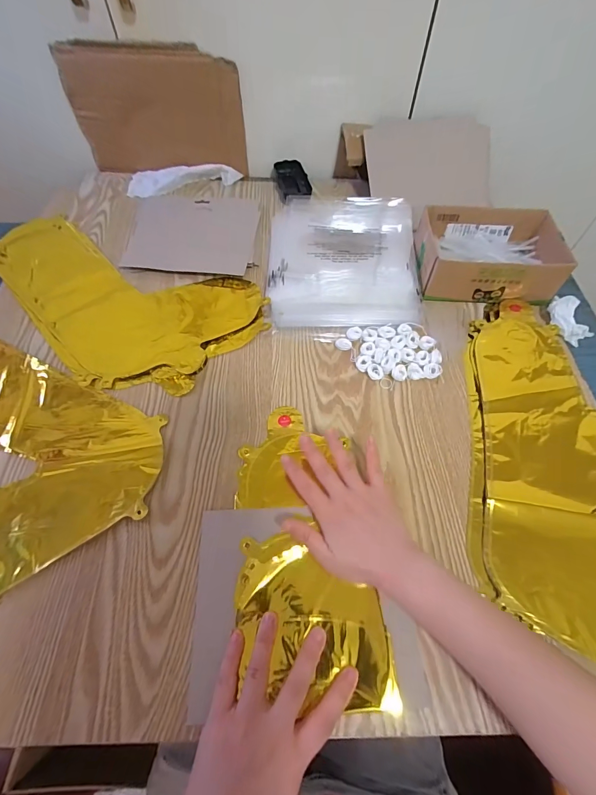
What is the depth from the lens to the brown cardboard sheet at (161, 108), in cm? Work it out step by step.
Opposite edges: (68, 102), (242, 105)
Real size across the view ≈ 28.8 cm
Size in the image = √((242 − 68)² + (105 − 102)²) = 174 px
Focal length ≈ 360 px
Distance = focal length × real size ÷ size in the image = 360 × 28.8 ÷ 174 = 59.6 cm
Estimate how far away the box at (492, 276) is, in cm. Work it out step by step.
Opposite edges: (415, 253), (575, 259)
Real size across the view ≈ 23.6 cm
Size in the image = √((575 − 415)² + (259 − 253)²) = 160 px
Distance = focal length × real size ÷ size in the image = 360 × 23.6 ÷ 160 = 53.1 cm
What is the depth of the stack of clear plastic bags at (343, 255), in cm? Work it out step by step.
Opposite edges: (268, 265), (414, 264)
Real size across the view ≈ 22.7 cm
Size in the image = √((414 − 268)² + (265 − 264)²) = 146 px
Distance = focal length × real size ÷ size in the image = 360 × 22.7 ÷ 146 = 56.0 cm
